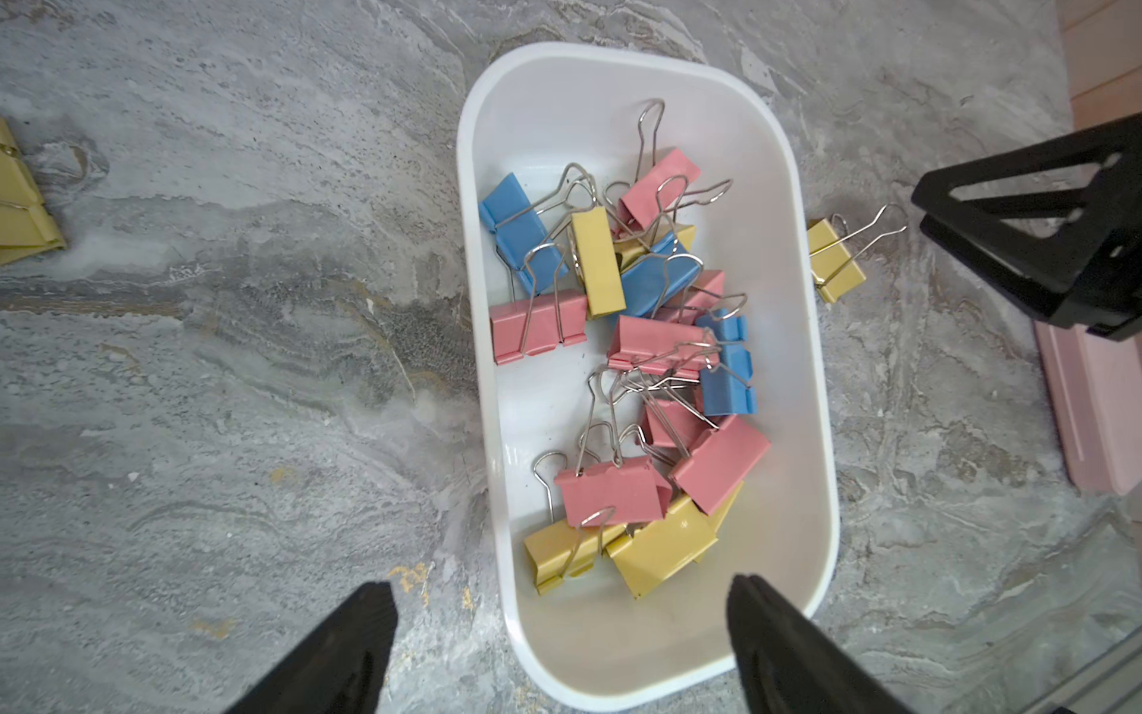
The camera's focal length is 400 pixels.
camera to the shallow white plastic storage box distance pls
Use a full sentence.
From the viewpoint of this photo, the shallow white plastic storage box is 0.18 m away.
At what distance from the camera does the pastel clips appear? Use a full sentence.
The distance from the camera to the pastel clips is 0.19 m.
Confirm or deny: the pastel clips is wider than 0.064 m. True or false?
false
